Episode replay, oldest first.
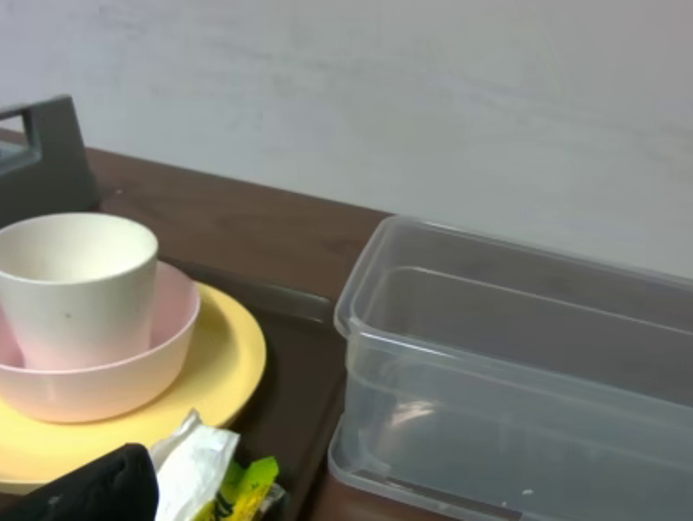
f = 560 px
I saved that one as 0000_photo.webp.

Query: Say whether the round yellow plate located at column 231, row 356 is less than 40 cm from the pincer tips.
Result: yes
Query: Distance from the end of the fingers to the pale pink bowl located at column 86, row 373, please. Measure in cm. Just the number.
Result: 23.1
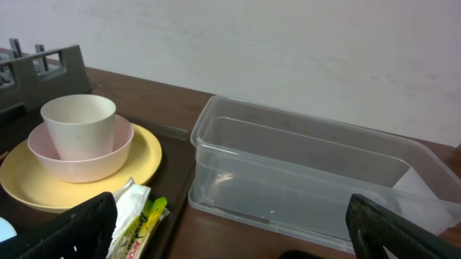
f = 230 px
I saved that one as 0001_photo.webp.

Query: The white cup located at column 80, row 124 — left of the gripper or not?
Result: yes
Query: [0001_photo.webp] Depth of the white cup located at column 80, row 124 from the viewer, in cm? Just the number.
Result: 24.8
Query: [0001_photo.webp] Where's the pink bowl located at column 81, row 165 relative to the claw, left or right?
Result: left
